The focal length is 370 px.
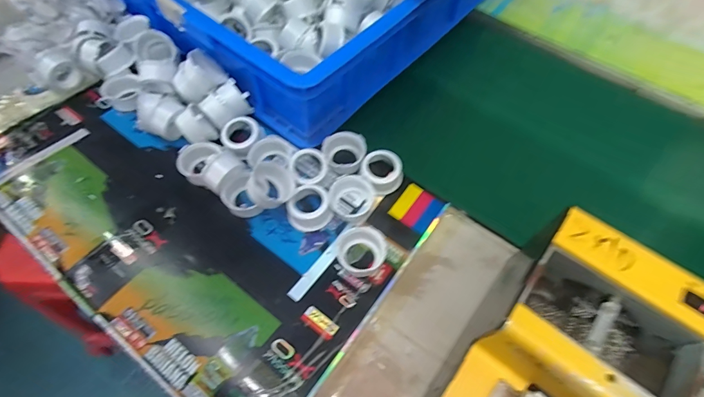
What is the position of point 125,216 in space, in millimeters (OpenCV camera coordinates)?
(-267, 21, 436)

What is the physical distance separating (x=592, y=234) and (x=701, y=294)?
3.12 inches

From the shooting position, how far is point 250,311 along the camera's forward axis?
388mm

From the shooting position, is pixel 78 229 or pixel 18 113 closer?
pixel 78 229

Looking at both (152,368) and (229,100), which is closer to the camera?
(152,368)

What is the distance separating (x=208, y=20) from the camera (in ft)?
1.45

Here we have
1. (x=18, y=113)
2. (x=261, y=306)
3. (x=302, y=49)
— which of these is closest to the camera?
(x=261, y=306)

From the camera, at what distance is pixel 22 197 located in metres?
0.45

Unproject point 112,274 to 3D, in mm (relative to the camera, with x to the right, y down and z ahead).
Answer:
(-261, 82, 401)

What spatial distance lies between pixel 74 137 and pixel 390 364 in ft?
1.64

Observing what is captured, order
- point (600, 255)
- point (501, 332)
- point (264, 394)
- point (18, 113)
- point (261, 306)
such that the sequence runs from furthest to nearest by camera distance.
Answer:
point (18, 113), point (261, 306), point (264, 394), point (600, 255), point (501, 332)

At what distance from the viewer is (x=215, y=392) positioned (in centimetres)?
34.7

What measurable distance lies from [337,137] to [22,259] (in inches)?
25.84

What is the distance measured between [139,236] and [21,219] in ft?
0.46

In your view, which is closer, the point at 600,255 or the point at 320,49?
the point at 600,255

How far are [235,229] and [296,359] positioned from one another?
166mm

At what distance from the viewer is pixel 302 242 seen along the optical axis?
439mm

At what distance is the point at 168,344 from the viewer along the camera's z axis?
366mm

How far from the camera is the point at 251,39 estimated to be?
49.5 centimetres

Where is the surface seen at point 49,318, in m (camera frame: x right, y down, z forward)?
(-0.821, 0.325, 0.999)

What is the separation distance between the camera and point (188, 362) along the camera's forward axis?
0.36m

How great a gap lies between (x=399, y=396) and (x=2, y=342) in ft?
3.84

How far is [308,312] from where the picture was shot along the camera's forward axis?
1.297 ft
